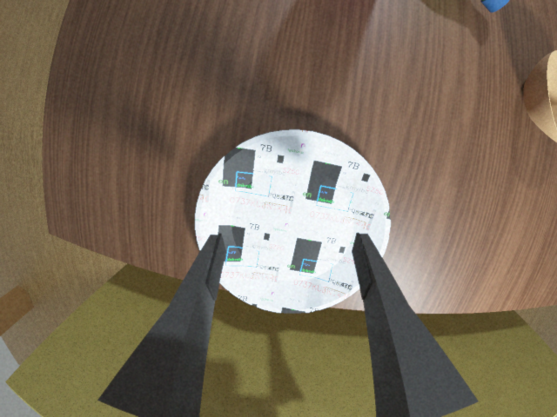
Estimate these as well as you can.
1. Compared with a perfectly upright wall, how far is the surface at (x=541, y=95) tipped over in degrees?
16 degrees
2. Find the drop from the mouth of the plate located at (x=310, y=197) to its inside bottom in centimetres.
1.2cm
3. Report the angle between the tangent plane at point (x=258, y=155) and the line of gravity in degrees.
61 degrees
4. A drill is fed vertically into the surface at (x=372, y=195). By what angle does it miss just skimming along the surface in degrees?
60 degrees
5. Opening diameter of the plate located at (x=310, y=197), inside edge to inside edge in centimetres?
14.2cm
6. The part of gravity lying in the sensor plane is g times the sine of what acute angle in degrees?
16 degrees
